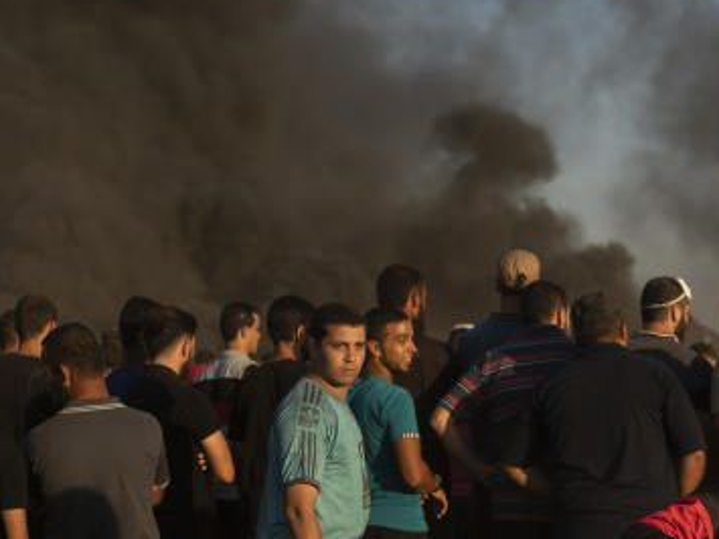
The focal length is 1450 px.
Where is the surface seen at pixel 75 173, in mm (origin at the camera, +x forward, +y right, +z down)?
(28725, -5445, -1819)

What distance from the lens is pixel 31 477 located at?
525 cm

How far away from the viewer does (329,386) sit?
515cm

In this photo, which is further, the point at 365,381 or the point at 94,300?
the point at 94,300

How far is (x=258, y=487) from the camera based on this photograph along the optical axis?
6.61 m

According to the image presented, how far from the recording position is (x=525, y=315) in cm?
616

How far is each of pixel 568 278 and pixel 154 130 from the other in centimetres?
939

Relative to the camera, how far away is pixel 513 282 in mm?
6780

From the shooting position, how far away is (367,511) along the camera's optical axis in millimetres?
5385

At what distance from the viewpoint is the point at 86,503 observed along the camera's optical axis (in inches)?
198

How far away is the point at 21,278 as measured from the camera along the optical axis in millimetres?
26755

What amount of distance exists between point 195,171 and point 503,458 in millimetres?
25955

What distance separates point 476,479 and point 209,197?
82.2 feet

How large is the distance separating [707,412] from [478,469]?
1.30m

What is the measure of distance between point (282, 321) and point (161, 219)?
23.3 meters

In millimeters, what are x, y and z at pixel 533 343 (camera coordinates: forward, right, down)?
(6067, 732, 311)

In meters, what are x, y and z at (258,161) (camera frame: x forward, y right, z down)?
(32.75, -2.22, -2.37)

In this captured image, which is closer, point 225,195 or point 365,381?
point 365,381

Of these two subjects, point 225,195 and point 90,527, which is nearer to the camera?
point 90,527

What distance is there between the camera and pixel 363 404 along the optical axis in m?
5.72

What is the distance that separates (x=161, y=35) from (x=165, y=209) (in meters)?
4.35
